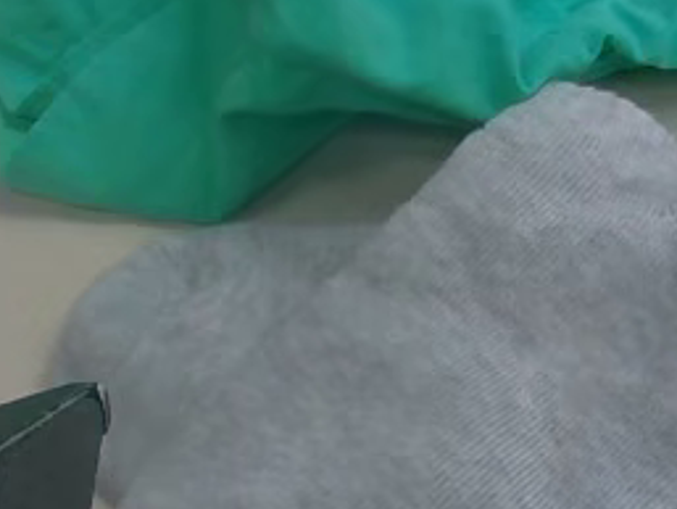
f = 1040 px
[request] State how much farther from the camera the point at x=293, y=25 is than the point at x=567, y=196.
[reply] It's 3.9 centimeters farther away.
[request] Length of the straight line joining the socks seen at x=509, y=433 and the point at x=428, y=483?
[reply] I'd say 1.7 centimeters.
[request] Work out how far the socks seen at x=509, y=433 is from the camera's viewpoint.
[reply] 17.5 centimeters, roughly.
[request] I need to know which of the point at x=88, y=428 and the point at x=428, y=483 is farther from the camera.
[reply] The farther one is the point at x=428, y=483.
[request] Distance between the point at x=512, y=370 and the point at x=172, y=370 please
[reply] ~7.4 centimeters
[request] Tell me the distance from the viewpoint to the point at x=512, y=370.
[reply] Roughly 18.5 centimeters from the viewpoint.
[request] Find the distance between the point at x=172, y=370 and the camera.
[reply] 21.8 centimeters.
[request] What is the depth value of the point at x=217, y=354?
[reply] About 21.7 centimeters.
